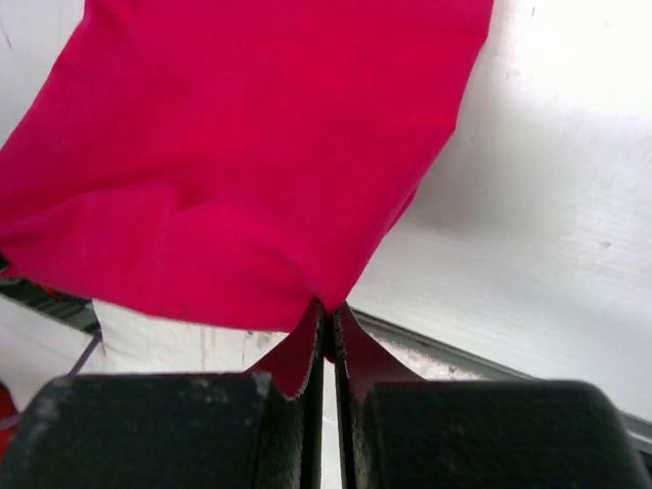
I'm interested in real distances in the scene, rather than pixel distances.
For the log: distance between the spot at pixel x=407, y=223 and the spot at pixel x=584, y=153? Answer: 4.1 inches
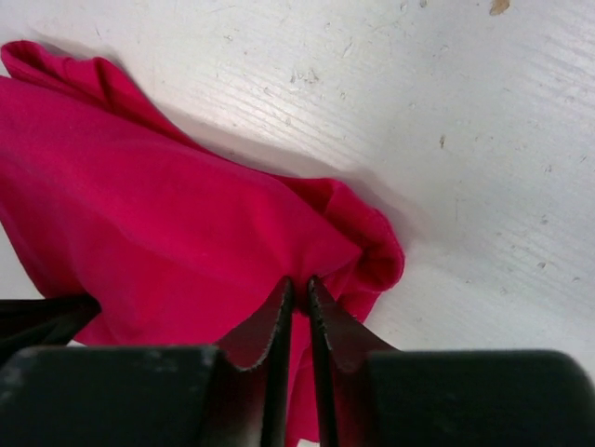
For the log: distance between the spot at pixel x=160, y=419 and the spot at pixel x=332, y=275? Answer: 5.1 inches
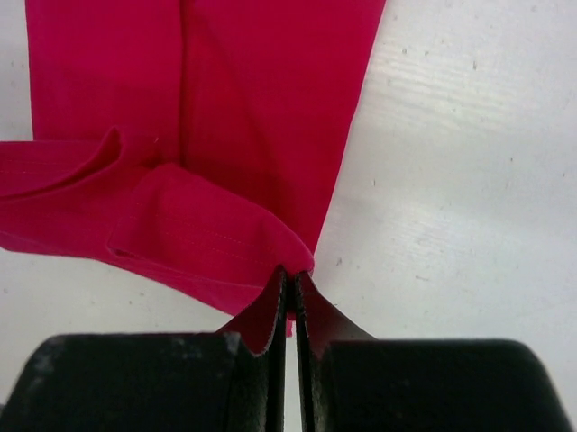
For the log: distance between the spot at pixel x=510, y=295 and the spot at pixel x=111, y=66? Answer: 12.8 inches
